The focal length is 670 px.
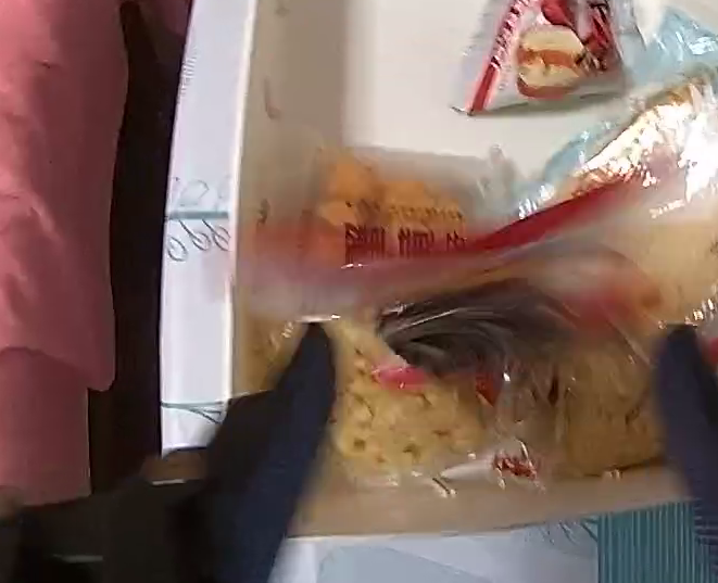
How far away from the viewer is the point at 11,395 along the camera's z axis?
0.451 metres

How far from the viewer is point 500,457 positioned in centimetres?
28.1

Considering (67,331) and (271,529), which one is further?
(67,331)

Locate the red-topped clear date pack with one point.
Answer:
(483, 261)

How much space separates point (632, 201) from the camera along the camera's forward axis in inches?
10.47

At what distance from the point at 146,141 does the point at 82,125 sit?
0.286 m

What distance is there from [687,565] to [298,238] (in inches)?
10.38

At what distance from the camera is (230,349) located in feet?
0.726

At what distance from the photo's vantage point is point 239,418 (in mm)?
98

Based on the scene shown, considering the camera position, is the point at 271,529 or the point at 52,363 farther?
the point at 52,363

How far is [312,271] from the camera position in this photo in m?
0.254

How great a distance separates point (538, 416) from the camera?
276 millimetres

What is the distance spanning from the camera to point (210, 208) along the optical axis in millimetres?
319

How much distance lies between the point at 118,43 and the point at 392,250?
462 millimetres

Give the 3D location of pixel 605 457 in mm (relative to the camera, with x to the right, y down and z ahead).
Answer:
(107, 78, 283)

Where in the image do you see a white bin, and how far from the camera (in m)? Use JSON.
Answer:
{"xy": [320, 43], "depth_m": 0.335}

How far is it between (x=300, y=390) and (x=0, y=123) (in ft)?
1.513

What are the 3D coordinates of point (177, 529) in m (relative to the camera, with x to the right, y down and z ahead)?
(-0.023, 0.030, 0.077)

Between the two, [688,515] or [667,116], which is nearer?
[667,116]
